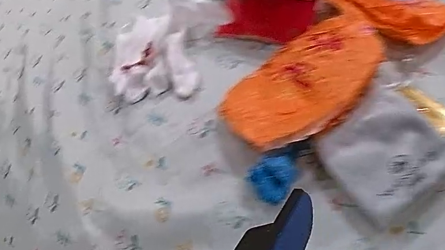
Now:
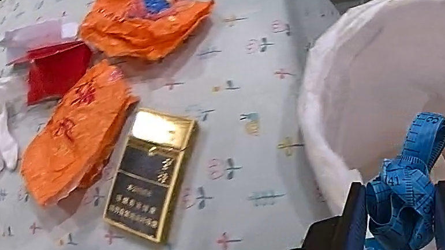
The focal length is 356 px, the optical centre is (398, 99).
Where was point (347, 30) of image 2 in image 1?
out of view
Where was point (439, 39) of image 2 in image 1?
out of view
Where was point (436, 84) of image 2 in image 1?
out of view
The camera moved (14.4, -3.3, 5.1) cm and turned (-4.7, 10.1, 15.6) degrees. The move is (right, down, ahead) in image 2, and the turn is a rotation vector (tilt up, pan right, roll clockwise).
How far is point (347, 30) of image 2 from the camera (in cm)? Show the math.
In image 1: out of view, so can't triangulate
Depth: about 26.2 cm
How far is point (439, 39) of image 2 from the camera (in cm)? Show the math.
In image 1: out of view, so can't triangulate
Depth: about 34.4 cm
